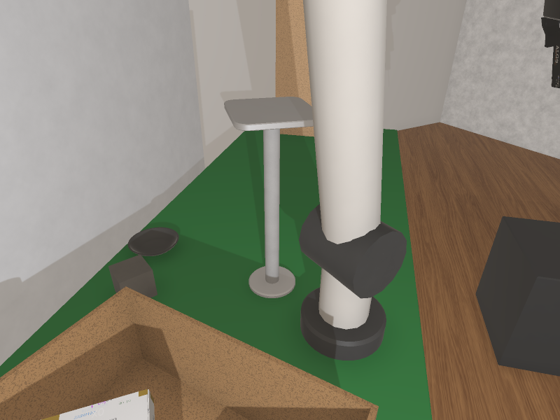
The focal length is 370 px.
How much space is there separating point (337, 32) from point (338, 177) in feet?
0.44

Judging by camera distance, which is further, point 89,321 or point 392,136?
point 392,136

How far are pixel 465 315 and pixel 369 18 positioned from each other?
4.836 ft

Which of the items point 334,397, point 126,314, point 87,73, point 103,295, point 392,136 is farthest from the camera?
point 392,136

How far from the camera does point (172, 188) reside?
1.38 meters

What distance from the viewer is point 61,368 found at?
1.247 ft

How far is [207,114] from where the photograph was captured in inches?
100.49

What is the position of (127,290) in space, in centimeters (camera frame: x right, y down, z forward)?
(-17.5, 9.2, 43.1)

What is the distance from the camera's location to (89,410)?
0.995 ft

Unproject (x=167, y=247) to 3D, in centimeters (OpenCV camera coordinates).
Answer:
(-21.2, 7.1, 70.5)

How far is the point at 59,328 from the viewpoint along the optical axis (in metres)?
0.54

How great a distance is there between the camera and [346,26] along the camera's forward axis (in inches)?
11.60

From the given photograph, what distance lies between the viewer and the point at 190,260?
26.72 inches

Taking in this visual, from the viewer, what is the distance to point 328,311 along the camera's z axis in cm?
49.3

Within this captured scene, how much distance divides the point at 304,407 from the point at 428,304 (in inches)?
52.31

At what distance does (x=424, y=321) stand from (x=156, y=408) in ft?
4.12
